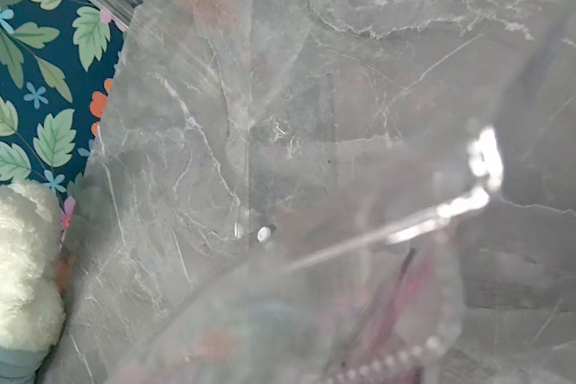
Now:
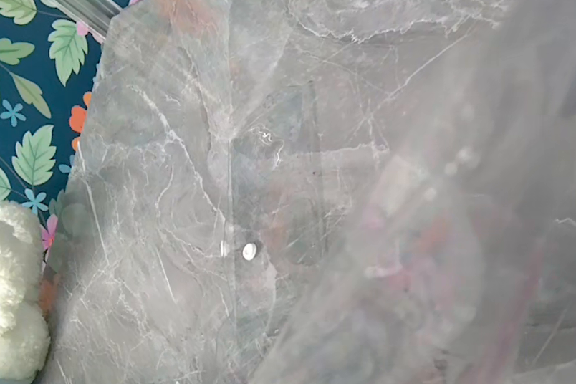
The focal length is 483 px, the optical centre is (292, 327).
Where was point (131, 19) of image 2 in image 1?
[154, 9]
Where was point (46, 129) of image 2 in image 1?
[68, 112]
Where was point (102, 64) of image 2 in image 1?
[123, 52]
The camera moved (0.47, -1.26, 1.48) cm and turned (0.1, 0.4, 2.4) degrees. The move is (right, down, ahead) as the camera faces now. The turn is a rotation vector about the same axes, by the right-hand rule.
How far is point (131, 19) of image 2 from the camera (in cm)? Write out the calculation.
Match in image 1: (154, 9)
Lens distortion: small, but non-square pixels can throw off triangulation
Estimated depth ≈ 58.9 cm
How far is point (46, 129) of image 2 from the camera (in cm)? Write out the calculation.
Match in image 1: (68, 112)
Lens distortion: small, but non-square pixels can throw off triangulation
Estimated depth ≈ 64.0 cm
